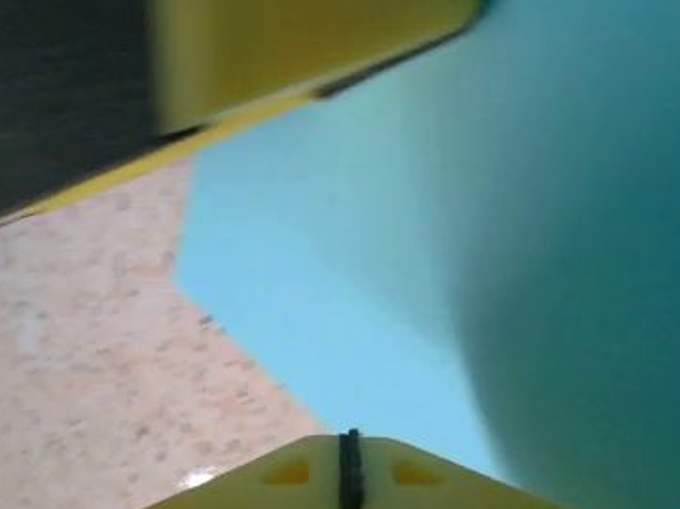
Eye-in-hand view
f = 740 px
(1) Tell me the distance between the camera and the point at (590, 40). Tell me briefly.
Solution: About 0.084 meters from the camera.
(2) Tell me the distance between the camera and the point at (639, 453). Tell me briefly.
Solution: About 0.096 meters from the camera.
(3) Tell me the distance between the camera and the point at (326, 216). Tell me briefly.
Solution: About 0.121 meters from the camera.
